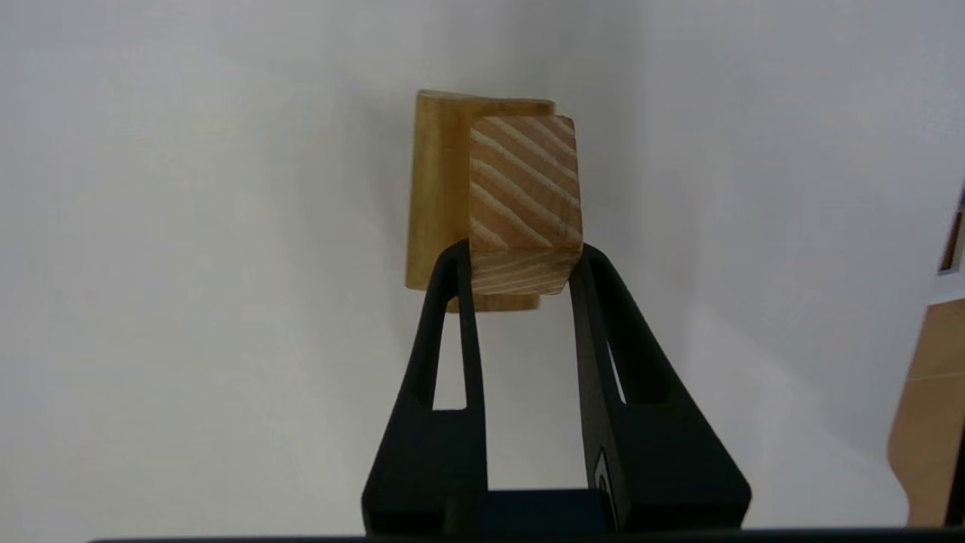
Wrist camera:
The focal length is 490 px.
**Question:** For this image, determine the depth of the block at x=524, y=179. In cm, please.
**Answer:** 10.7 cm, roughly.

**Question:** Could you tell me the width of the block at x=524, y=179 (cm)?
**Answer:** Best guess: 2.4 cm.

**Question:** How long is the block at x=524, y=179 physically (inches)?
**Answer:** Maybe 1.7 in.

